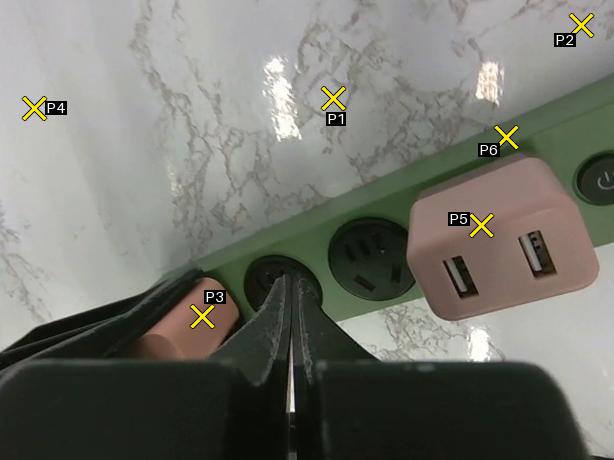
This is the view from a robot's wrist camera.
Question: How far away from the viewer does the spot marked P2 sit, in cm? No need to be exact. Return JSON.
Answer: {"value_cm": 14}

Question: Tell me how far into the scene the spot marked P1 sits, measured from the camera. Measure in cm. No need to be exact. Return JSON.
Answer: {"value_cm": 17}

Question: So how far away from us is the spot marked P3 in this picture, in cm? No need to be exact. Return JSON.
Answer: {"value_cm": 17}

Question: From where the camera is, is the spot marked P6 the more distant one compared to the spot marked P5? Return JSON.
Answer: {"value": true}

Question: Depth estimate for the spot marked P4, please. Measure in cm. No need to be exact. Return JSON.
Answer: {"value_cm": 21}

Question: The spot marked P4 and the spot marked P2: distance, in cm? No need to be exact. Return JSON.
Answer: {"value_cm": 25}

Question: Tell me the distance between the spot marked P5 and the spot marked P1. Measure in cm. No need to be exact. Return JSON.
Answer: {"value_cm": 9}

